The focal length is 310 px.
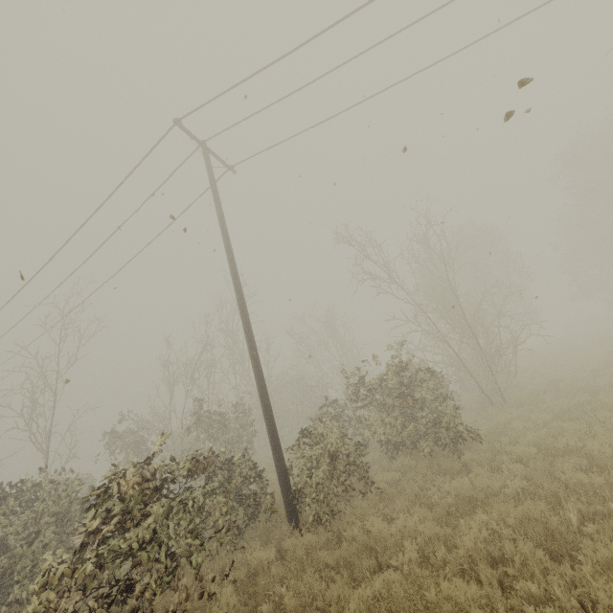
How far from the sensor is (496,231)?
1201 inches

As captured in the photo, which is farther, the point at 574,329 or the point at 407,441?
the point at 574,329

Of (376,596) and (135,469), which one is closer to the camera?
(376,596)

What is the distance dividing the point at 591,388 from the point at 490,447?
595 centimetres

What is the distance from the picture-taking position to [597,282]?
1265 inches

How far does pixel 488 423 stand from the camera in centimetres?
1122

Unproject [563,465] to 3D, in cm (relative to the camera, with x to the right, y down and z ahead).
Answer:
(532, 330, 634)

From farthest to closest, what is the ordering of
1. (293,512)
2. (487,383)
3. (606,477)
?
1. (487,383)
2. (293,512)
3. (606,477)

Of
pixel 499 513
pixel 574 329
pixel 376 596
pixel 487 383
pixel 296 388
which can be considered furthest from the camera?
pixel 574 329

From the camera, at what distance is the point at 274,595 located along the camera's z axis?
205 inches

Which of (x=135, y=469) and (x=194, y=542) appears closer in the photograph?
(x=194, y=542)

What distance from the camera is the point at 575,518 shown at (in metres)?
4.65

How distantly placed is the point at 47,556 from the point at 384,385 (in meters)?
9.00

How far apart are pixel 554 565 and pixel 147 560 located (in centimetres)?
591

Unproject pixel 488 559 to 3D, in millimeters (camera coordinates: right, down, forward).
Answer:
(2818, 3933, 4758)

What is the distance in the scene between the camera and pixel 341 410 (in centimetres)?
1362

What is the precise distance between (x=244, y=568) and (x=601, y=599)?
18.7 ft

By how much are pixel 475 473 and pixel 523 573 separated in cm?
313

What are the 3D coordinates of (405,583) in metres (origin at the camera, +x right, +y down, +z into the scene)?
(1.27, 3.54, 3.91)

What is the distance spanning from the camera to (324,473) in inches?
300

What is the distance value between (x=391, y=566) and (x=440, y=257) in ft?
44.4

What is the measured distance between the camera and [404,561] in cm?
466

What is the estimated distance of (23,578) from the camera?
6832 millimetres
